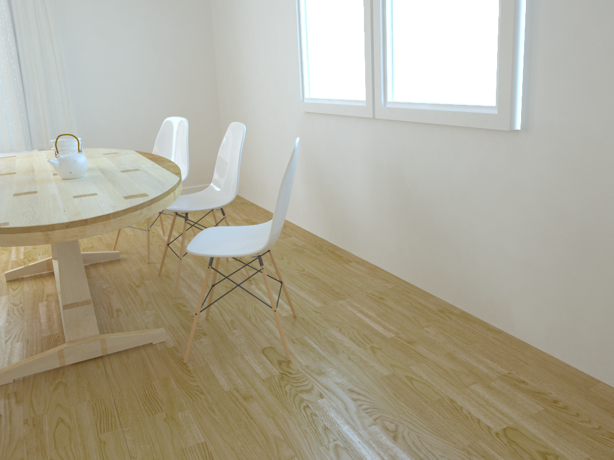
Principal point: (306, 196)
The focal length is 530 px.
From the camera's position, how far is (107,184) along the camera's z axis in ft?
7.70

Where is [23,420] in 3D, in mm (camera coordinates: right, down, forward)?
(-1017, 804, 1906)

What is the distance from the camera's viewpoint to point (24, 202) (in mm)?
2070

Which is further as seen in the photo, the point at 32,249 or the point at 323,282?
the point at 32,249

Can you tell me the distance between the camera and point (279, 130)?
418 centimetres

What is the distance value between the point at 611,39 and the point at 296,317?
1.75m

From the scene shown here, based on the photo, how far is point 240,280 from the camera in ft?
10.2

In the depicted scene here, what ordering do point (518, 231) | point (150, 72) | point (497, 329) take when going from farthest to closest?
1. point (150, 72)
2. point (497, 329)
3. point (518, 231)

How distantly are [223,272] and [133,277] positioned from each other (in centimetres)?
55

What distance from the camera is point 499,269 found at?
2328 millimetres

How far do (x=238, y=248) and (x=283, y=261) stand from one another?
1137 mm

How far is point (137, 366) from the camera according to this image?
2.23 meters

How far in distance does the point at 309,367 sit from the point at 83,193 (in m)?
1.16

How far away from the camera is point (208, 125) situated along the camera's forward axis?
5385 mm

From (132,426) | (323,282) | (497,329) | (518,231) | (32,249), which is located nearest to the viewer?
(132,426)

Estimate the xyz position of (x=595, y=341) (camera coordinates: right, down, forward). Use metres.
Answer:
(1.07, 0.54, 1.96)

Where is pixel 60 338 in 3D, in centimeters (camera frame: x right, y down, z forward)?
(-116, 67, 250)

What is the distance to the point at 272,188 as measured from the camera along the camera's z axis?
4.48 meters

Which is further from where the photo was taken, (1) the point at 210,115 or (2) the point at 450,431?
(1) the point at 210,115

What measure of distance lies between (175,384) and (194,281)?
1065 millimetres

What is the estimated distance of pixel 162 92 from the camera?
5115 millimetres

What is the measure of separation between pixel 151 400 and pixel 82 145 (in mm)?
3467

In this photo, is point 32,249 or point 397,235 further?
point 32,249
